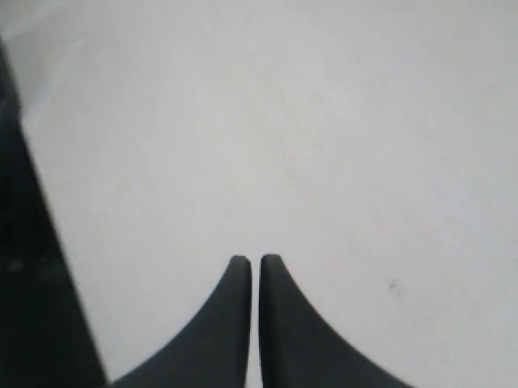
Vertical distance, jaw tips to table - 228 millimeters
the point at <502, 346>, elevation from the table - 0 millimeters
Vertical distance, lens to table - 349 millimeters
